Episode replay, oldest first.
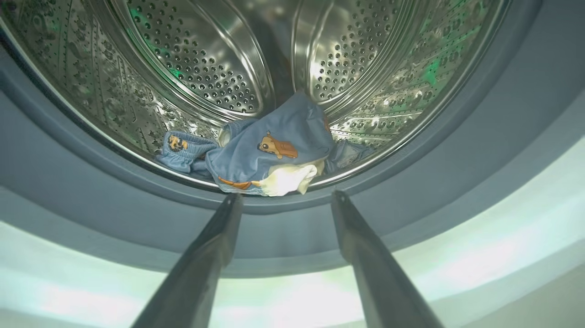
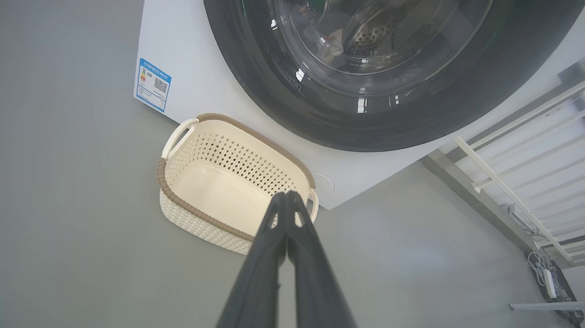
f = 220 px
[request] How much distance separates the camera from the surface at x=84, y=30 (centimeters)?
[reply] From the lens, the surface at x=84, y=30 is about 50.6 centimetres away.
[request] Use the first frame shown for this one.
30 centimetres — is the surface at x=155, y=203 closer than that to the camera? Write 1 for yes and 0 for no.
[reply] 1
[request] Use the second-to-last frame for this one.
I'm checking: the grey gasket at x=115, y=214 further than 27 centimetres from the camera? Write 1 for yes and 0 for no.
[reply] 0
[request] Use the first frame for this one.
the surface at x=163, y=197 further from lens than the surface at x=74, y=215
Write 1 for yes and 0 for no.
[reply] 1
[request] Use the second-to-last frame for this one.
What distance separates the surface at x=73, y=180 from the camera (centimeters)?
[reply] The surface at x=73, y=180 lies at roughly 12.7 centimetres from the camera.
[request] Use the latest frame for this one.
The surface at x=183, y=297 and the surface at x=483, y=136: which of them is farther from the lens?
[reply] Checking the surface at x=183, y=297 against the surface at x=483, y=136, the farther from the camera turns out to be the surface at x=483, y=136.
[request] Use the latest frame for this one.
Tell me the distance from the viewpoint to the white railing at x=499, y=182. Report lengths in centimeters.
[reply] The estimated depth of the white railing at x=499, y=182 from the camera is 151.9 centimetres.
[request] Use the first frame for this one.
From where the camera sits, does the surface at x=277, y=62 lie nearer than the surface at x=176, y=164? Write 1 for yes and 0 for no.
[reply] 0
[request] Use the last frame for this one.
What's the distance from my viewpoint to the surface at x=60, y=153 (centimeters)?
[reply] The camera is separated from the surface at x=60, y=153 by 36.5 centimetres.
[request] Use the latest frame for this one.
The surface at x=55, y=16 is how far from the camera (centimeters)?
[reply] Looking through the camera, the surface at x=55, y=16 is about 46.8 centimetres away.
